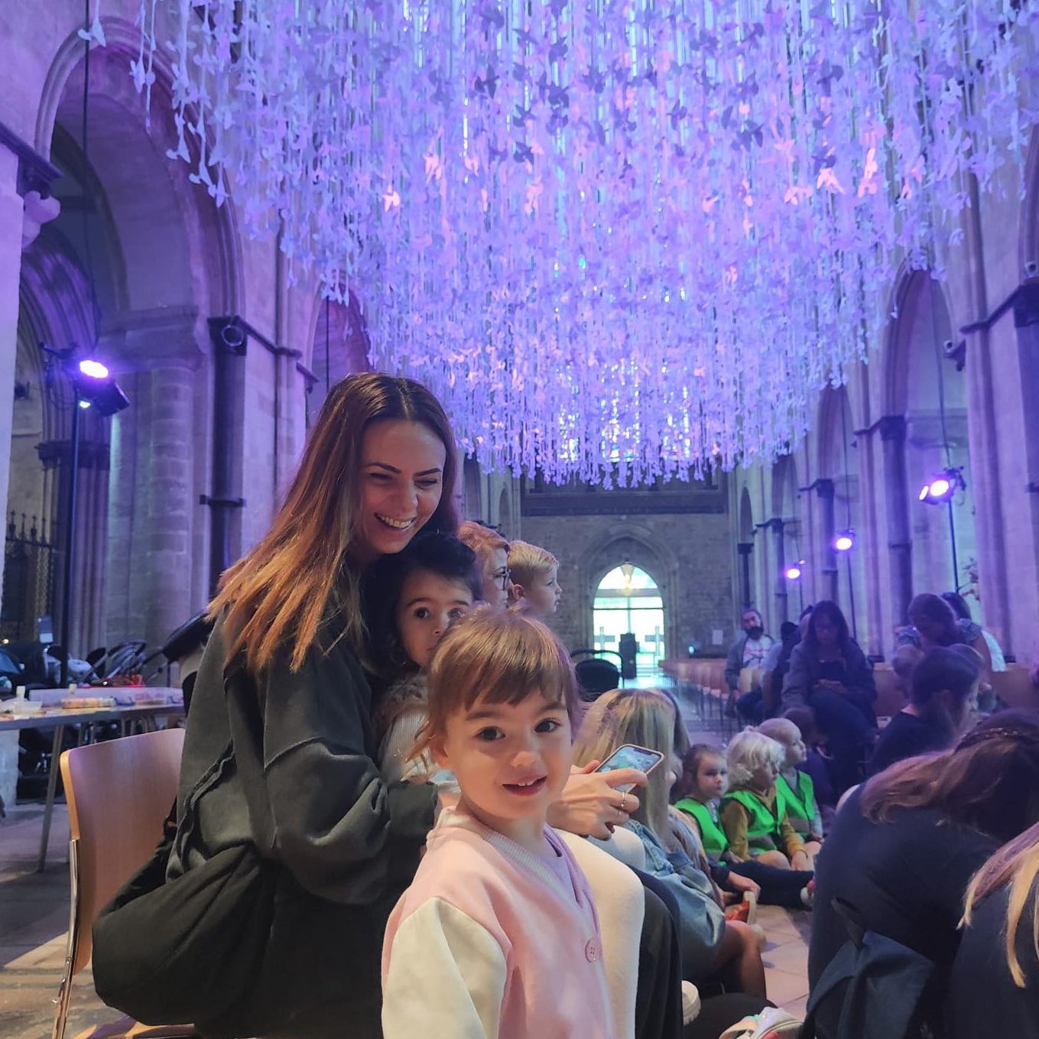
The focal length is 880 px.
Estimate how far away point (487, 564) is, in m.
1.961
